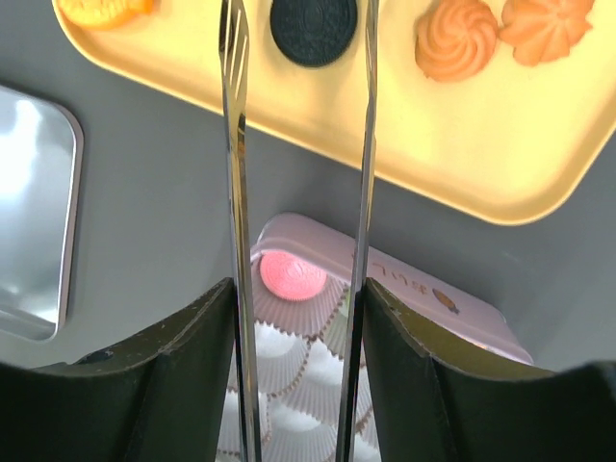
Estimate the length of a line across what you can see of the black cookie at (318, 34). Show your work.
Physical span ~ 4.3 cm
Endpoints: (271, 34), (353, 34)
Span in pixels = 353 - 271 = 82 px
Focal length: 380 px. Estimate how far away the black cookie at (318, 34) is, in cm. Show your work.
Depth = focal length * physical span / span in pixels = 380 * 4.3 / 82 = 19.9 cm
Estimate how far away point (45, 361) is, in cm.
31.7
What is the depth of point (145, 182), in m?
0.248
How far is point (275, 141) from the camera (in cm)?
23.1
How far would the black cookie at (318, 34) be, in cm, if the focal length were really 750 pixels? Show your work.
Depth = focal length * physical span / span in pixels = 750 * 4.3 / 82 = 39.3 cm
